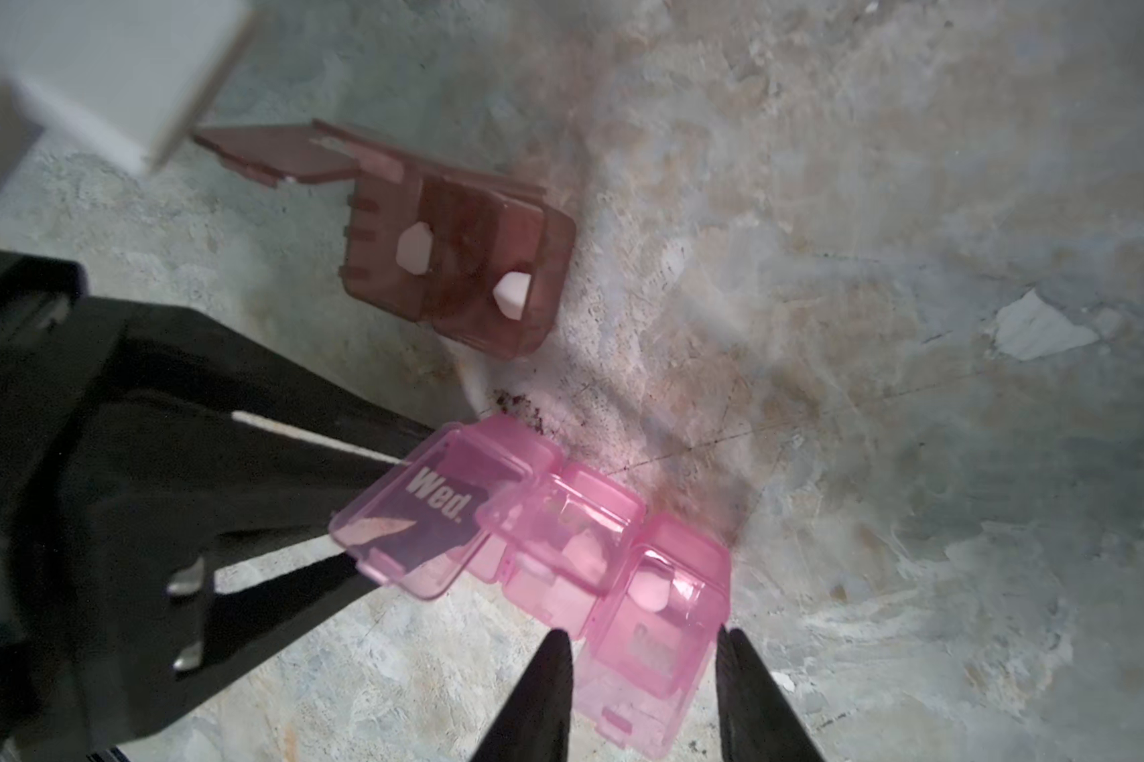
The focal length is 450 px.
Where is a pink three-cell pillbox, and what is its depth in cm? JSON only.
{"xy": [485, 506], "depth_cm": 10.7}
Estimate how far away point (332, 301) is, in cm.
15.2
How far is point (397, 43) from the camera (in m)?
0.131
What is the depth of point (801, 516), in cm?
12.8
